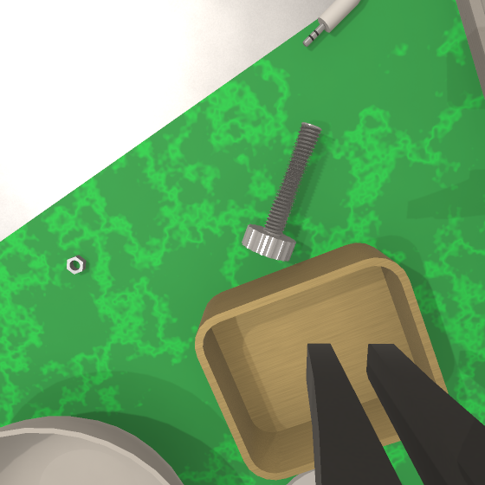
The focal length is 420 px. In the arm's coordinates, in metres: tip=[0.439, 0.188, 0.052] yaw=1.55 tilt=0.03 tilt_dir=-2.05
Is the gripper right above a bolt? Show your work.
Bolt: pixel (272, 232)
Going straight down, the gripper lands at: (292, 242)
Error right in the image: about -0.013 m
Error up in the image: about 0.009 m
Image right, in the arm's axes = (cos(yaw), sin(yaw)) = (cos(1.55), sin(1.55)) = (0.021, 1.000)
Image up, in the arm's axes = (-sin(yaw), cos(yaw)) = (-1.000, 0.021)
Move = error right * image right + error up * image up = -0.013 * (0.021, 1.000) + 0.009 * (-1.000, 0.021) = (-0.009, -0.013) m
New position = tip + move = (0.439, 0.188) + (-0.009, -0.013) = (0.430, 0.175) m
Length of the move = sqrt((-0.009)^2 + (-0.013)^2) = 0.016 m
Lined up (within 0.02 m)? 0.016 < 0.02, so yes
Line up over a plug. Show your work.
Plug: pixel (332, 17)
Going straight down, the gripper lands at: (292, 242)
Error right in the image: about 0.016 m
Error up in the image: about 0.120 m
Image right, in the arm's axes = (cos(yaw), sin(yaw)) = (cos(1.55), sin(1.55)) = (0.021, 1.000)
Image up, in the arm's axes = (-sin(yaw), cos(yaw)) = (-1.000, 0.021)
Move = error right * image right + error up * image up = 0.016 * (0.021, 1.000) + 0.120 * (-1.000, 0.021) = (-0.120, 0.019) m
New position = tip + move = (0.439, 0.188) + (-0.120, 0.019) = (0.319, 0.207) m
Length of the move = sqrt((-0.120)^2 + 0.019^2) = 0.121 m
Already lined up (within 0.02 m)? 0.121 >= 0.02, so no
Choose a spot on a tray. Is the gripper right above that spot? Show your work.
Tray: pixel (278, 337)
Going straight down, the gripper lands at: (292, 242)
Error right in the image: about -0.008 m
Error up in the image: about -0.059 m
Image right, in the arm's axes = (cos(yaw), sin(yaw)) = (cos(1.55), sin(1.55)) = (0.021, 1.000)
Image up, in the arm's axes = (-sin(yaw), cos(yaw)) = (-1.000, 0.021)
Move = error right * image right + error up * image up = -0.008 * (0.021, 1.000) + (-0.059) * (-1.000, 0.021) = (0.059, -0.009) m
New position = tip + move = (0.439, 0.188) + (0.059, -0.009) = (0.498, 0.179) m
Length of the move = sqrt(0.059^2 + (-0.009)^2) = 0.060 m
Lined up (within 0.02 m)? 0.060 >= 0.02, so no
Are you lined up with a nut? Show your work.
Nut: pixel (73, 268)
Going straight down, the gripper lands at: (292, 242)
Error right in the image: about -0.133 m
Error up in the image: about -0.018 m
Image right, in the arm's axes = (cos(yaw), sin(yaw)) = (cos(1.55), sin(1.55)) = (0.021, 1.000)
Image up, in the arm's axes = (-sin(yaw), cos(yaw)) = (-1.000, 0.021)
Move = error right * image right + error up * image up = -0.133 * (0.021, 1.000) + (-0.018) * (-1.000, 0.021) = (0.015, -0.133) m
New position = tip + move = (0.439, 0.188) + (0.015, -0.133) = (0.454, 0.055) m
Length of the move = sqrt(0.015^2 + (-0.133)^2) = 0.134 m
Lined up (within 0.02 m)? 0.134 >= 0.02, so no
